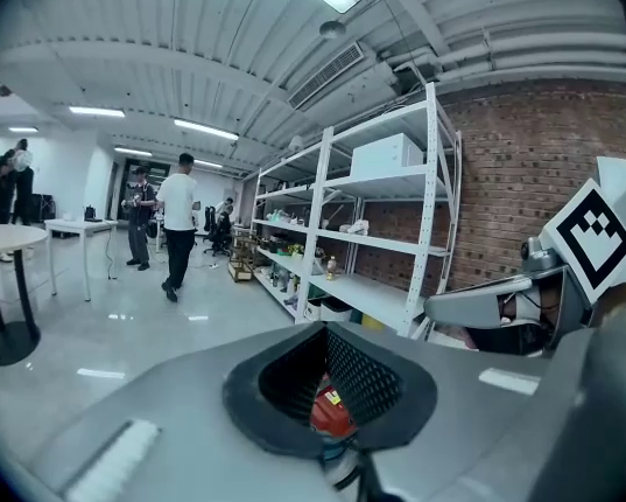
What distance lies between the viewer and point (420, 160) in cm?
101.4

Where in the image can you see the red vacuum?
(328, 413)

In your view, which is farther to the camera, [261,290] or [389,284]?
[261,290]

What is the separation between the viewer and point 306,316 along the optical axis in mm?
1559

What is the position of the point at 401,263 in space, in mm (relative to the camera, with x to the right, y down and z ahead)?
(815, 122, 1512)

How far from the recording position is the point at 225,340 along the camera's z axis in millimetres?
1353

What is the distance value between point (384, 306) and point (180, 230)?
2.21m

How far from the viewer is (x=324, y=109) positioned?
187.0cm

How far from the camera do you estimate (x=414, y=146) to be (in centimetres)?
94.9

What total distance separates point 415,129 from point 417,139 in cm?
15.3

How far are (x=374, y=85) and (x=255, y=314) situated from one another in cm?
273.1

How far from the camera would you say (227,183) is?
5547mm

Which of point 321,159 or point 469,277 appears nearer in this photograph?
point 469,277

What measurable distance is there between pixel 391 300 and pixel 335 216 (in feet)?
4.46

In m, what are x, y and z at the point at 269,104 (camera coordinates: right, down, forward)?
(-0.747, -2.370, 2.310)

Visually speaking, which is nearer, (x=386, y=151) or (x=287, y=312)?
(x=386, y=151)

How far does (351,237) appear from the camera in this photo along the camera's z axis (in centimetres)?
116.2

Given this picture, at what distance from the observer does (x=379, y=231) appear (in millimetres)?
1705
